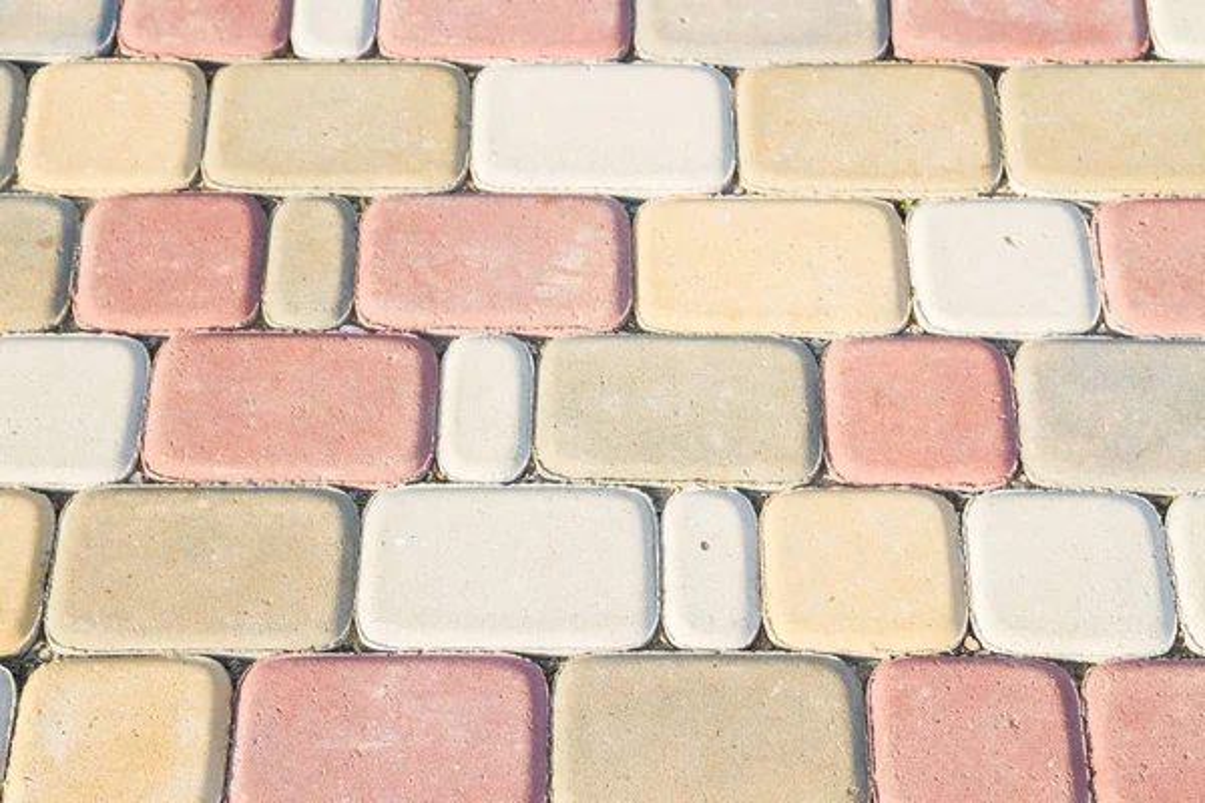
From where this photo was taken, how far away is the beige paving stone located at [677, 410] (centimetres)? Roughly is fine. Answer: 106
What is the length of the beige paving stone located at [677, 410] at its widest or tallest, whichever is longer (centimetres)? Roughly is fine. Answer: 17
